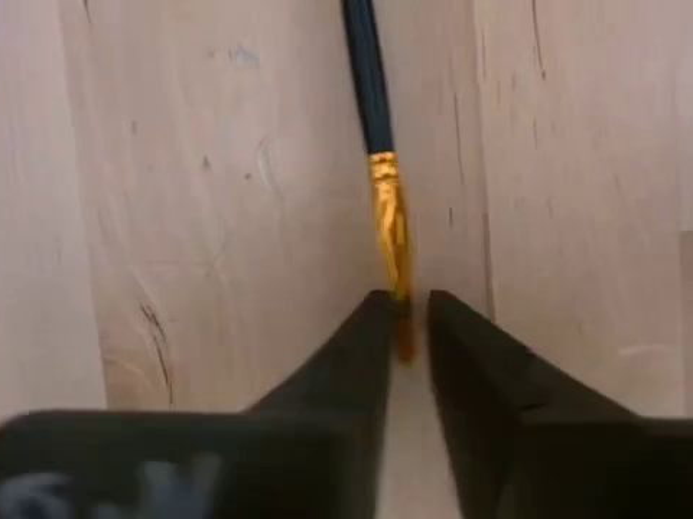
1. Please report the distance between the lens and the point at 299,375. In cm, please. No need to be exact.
7 centimeters
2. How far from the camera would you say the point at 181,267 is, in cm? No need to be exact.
10 centimeters
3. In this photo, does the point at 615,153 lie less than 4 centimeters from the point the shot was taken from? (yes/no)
no
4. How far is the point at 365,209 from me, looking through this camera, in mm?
102 millimeters
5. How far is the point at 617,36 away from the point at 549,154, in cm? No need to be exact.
3 centimeters
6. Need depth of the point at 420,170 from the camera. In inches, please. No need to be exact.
4 inches
